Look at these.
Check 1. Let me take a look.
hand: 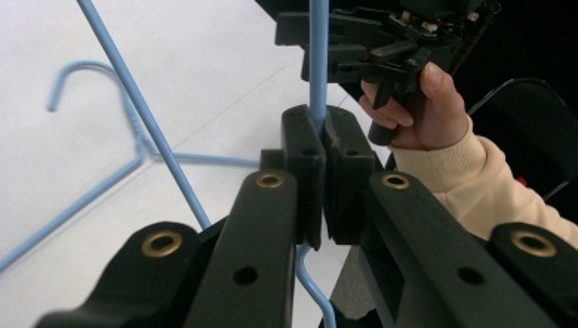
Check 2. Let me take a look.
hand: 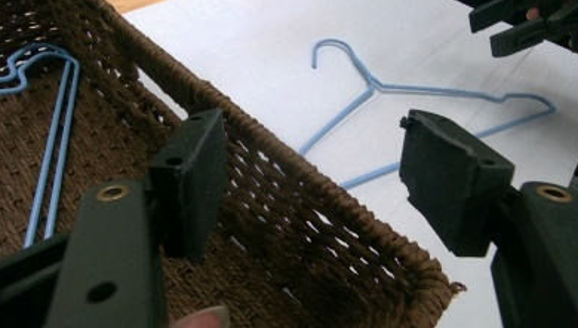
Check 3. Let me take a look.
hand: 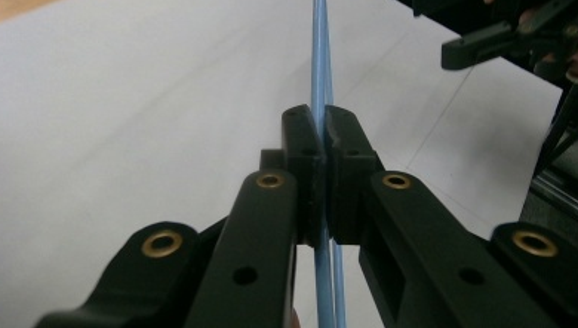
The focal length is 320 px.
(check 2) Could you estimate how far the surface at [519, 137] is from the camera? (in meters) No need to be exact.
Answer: 0.34
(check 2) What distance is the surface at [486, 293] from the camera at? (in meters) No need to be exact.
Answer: 0.24
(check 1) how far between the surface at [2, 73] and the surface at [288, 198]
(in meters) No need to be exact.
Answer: 0.28
